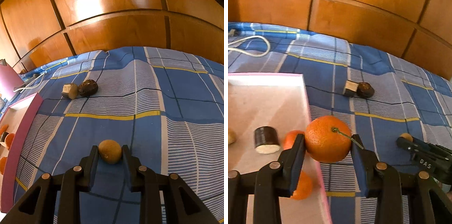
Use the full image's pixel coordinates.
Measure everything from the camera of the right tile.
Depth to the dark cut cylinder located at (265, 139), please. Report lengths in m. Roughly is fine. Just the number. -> 0.17
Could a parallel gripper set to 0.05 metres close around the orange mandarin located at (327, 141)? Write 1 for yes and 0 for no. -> 1
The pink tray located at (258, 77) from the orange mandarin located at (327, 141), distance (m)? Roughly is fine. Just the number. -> 0.22
